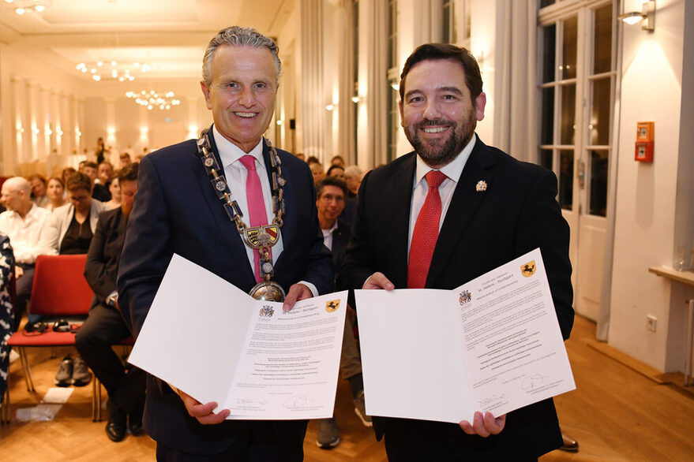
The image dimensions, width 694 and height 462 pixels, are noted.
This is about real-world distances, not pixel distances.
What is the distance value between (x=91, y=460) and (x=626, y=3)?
4.85 metres

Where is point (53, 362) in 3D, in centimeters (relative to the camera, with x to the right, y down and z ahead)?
(-243, 109, 506)

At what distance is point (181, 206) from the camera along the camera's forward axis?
1687 mm

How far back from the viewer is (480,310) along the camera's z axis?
1440 millimetres

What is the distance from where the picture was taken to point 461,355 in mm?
1455

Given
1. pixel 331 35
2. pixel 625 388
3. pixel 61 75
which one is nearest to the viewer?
pixel 625 388

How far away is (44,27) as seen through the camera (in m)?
17.6

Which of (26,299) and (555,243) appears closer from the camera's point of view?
(555,243)

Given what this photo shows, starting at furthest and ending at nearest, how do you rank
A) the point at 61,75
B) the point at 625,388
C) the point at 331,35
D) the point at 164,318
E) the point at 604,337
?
the point at 61,75 → the point at 331,35 → the point at 604,337 → the point at 625,388 → the point at 164,318

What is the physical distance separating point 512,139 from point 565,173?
2.21 ft

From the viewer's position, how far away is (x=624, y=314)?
4918mm

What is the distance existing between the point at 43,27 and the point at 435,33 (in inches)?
546

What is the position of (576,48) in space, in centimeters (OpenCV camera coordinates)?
(221, -176, 590)

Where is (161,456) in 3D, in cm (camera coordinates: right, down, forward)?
(-53, 64, 174)

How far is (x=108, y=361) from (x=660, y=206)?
3.98 m

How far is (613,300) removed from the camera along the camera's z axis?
16.5ft

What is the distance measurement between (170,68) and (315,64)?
591 inches

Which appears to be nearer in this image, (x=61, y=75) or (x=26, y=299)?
(x=26, y=299)

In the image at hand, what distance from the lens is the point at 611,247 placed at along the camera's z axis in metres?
5.18

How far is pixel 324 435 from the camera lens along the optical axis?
11.8ft

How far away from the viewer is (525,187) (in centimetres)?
166

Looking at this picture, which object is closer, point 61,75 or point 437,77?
point 437,77

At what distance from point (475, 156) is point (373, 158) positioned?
9.02 metres
